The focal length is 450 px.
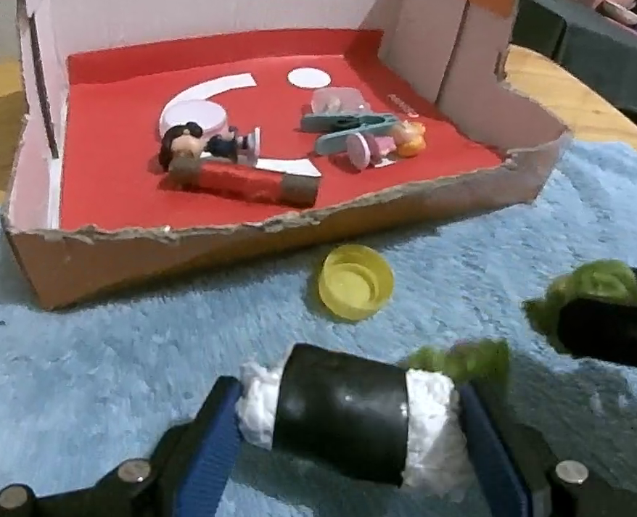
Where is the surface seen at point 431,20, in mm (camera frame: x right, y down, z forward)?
(84, -186, 303)

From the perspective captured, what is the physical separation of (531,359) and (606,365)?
45 mm

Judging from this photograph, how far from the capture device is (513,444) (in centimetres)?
8.1

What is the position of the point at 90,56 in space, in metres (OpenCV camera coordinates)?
(-0.164, -0.143, 0.264)

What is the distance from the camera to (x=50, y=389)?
135mm

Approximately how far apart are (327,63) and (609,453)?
332 millimetres

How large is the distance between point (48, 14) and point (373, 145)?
23.0 cm

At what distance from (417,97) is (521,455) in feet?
0.974

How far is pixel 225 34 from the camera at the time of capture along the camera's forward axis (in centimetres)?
30.1

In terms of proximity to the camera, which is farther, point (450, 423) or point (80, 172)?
point (80, 172)

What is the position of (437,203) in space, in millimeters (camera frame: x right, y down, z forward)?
(52, -24, 190)

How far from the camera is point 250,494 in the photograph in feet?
0.413

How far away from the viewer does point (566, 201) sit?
0.263m

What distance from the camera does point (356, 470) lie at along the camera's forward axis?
0.350ft

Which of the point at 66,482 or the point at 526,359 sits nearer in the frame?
the point at 66,482

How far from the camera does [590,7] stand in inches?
41.60

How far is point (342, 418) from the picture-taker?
0.107m

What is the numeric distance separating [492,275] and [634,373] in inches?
3.56

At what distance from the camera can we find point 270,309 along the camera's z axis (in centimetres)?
17.5

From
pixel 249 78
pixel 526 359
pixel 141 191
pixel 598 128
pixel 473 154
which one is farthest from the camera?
pixel 598 128

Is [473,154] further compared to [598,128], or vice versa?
[598,128]

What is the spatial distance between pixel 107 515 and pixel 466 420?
0.088 m

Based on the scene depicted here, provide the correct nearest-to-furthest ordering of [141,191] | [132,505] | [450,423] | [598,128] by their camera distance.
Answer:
[132,505] < [450,423] < [141,191] < [598,128]
